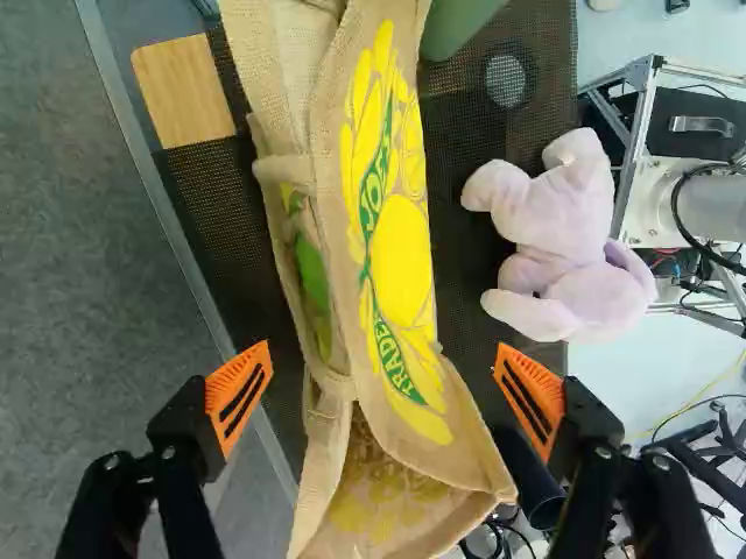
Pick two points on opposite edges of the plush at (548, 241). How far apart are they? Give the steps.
True span ≈ 24.2 cm
Edges: (522, 171), (586, 340)
Span in pixels = √((586 - 522)² + (340 - 171)²) = 181 px
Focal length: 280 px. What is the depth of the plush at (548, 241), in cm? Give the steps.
Depth = focal length × true span / span in pixels = 280 × 24.2 / 181 = 37.4 cm
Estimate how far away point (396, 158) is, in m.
0.311
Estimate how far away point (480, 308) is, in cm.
52.8
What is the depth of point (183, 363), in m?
0.368
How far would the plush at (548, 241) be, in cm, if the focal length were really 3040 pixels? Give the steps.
Depth = focal length × true span / span in pixels = 3040 × 24.2 / 181 = 406.5 cm
